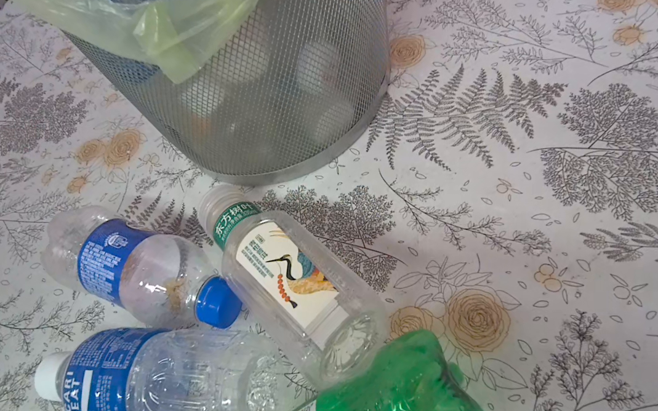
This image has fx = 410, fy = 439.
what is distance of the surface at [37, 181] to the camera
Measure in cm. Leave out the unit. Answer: 43.5
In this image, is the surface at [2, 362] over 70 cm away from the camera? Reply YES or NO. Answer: NO
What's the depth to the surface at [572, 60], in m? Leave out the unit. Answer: 0.336
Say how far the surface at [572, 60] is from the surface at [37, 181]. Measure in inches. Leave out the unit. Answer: 20.2
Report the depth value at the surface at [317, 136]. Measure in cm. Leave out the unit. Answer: 32.2
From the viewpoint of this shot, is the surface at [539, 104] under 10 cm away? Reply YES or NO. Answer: NO
